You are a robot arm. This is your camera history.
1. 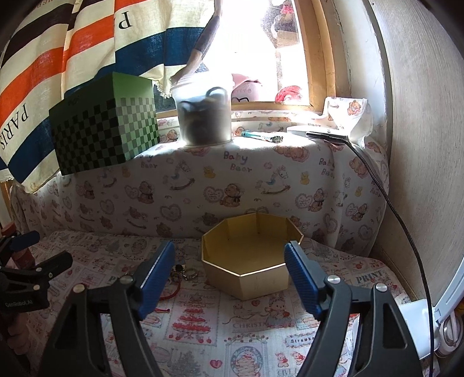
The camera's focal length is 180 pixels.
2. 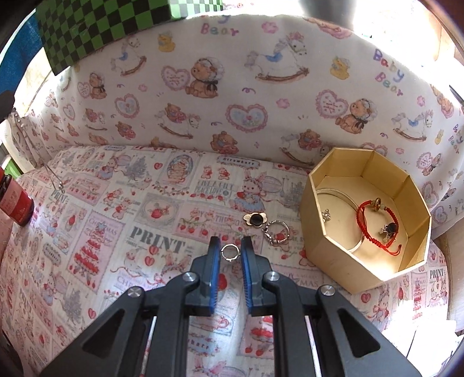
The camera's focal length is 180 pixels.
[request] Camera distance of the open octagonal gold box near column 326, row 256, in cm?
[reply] 10.0
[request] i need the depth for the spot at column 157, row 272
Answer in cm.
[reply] 11.9
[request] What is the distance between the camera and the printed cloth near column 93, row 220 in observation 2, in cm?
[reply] 14.4
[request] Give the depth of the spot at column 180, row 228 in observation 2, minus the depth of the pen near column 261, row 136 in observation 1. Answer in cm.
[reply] -11.1
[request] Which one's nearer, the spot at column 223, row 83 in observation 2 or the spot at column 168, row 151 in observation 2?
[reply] spot at column 223, row 83 in observation 2
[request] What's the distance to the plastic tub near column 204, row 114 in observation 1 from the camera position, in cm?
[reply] 22.7
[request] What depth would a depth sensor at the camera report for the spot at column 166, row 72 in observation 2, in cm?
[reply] 12.4
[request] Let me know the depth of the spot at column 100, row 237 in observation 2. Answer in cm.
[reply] 13.4
